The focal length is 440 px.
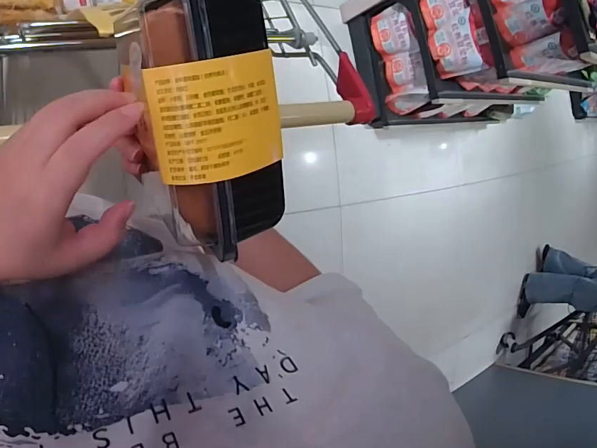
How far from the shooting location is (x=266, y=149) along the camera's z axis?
23.4 centimetres

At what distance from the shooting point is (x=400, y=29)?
5.152 ft

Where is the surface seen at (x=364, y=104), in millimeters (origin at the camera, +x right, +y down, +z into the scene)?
(86, -140, 521)

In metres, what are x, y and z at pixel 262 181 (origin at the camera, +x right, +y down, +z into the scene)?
(-0.020, -0.024, 0.241)

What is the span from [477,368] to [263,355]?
2.332 meters

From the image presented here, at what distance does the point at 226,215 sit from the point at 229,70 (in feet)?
0.250

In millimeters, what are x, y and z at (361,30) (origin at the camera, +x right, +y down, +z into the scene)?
(296, -756, 1651)

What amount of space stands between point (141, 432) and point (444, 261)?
6.602 feet

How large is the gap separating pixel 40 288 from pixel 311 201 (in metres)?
1.469

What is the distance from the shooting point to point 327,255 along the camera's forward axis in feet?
5.646

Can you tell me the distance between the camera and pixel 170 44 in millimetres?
201

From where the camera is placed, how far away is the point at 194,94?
0.200 meters

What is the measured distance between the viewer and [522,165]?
241.3 cm

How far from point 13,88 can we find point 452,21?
147.8cm

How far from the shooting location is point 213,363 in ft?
0.772

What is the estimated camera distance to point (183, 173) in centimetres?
21.8

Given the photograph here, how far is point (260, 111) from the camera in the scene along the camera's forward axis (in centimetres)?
22.3
